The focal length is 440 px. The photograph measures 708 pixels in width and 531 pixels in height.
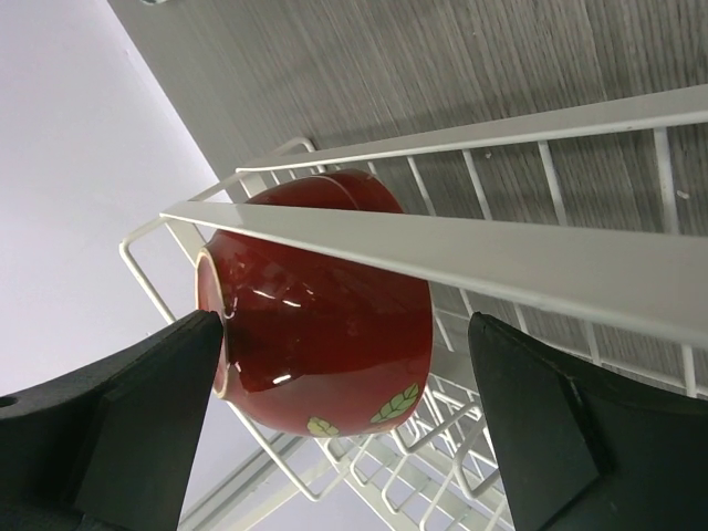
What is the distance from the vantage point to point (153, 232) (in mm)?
536

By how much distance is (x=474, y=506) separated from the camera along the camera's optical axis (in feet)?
0.959

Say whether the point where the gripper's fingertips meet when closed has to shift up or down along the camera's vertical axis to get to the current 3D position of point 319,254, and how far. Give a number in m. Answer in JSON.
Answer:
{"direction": "up", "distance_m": 0.022}

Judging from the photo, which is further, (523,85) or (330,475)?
(330,475)

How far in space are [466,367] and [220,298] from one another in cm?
10.0

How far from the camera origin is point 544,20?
0.135 meters

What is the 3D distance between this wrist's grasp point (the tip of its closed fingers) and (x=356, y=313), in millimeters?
12

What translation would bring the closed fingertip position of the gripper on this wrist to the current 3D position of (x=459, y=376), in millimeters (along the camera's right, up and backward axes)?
(45, -25, -24)

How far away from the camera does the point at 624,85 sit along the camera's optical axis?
0.129 metres

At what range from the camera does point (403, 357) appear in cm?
14.6

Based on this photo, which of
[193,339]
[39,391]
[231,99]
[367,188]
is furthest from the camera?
[231,99]

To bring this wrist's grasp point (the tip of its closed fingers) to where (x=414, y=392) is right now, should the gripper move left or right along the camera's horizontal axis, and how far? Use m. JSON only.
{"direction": "right", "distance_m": 0.024}

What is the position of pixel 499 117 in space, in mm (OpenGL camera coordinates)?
(57, 59, -170)

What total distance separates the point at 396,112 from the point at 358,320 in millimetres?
121

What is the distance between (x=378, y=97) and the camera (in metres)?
0.217

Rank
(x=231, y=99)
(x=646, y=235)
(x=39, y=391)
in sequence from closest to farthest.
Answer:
(x=646, y=235) → (x=39, y=391) → (x=231, y=99)

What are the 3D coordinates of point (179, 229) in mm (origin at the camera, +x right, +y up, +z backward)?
(-106, 23, -262)

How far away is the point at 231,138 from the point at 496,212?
0.293 m

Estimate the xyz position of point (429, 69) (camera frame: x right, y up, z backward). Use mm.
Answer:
(31, 84, -182)

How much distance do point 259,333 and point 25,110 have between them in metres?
0.490

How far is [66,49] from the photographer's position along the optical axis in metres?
0.469

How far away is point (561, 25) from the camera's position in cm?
13.3

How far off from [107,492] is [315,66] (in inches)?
8.85

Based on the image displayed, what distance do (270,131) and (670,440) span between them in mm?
326

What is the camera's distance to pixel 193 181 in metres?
0.552

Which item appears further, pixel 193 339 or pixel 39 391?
pixel 193 339

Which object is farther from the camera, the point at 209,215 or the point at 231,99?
the point at 231,99
